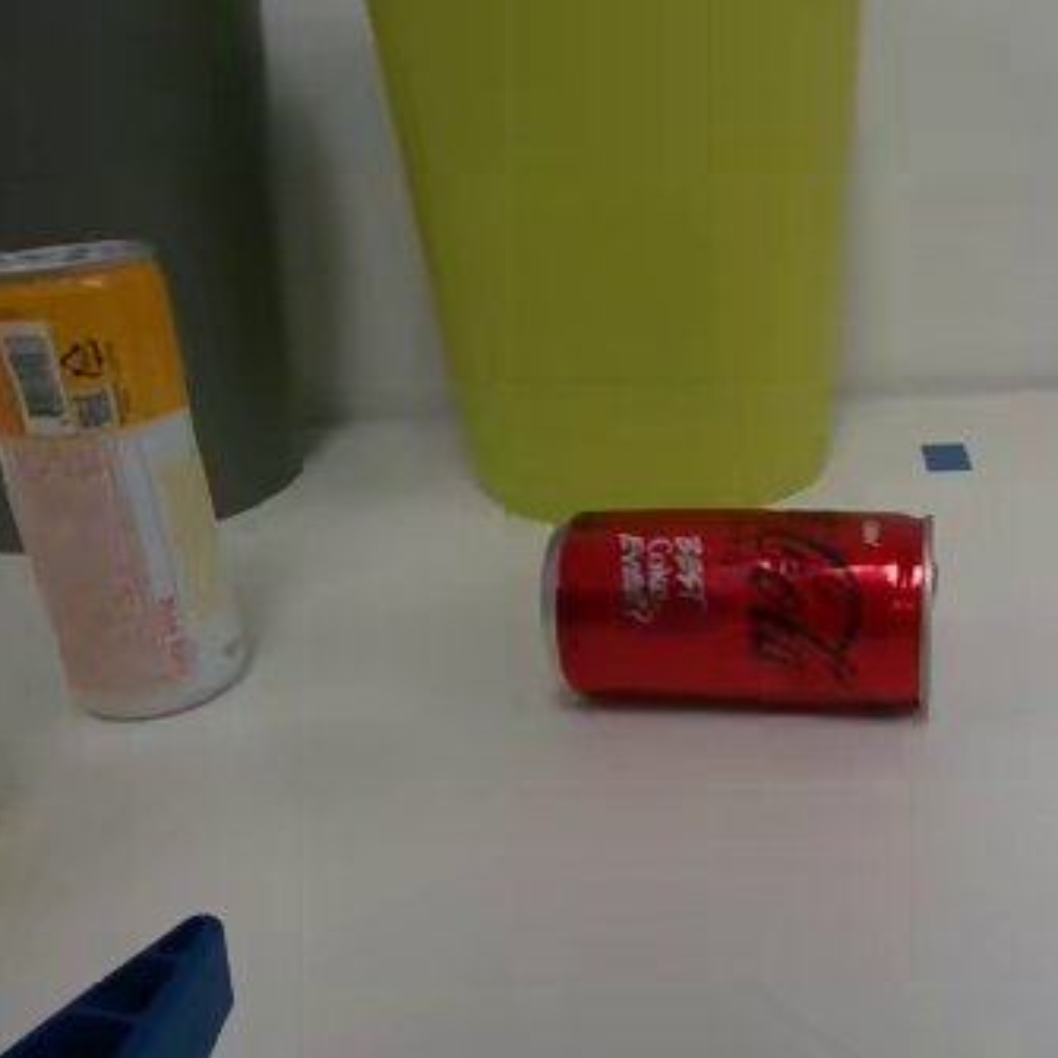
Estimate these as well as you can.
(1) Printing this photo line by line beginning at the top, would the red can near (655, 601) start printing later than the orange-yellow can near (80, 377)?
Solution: yes
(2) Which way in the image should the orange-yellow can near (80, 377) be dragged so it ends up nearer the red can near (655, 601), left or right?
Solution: right
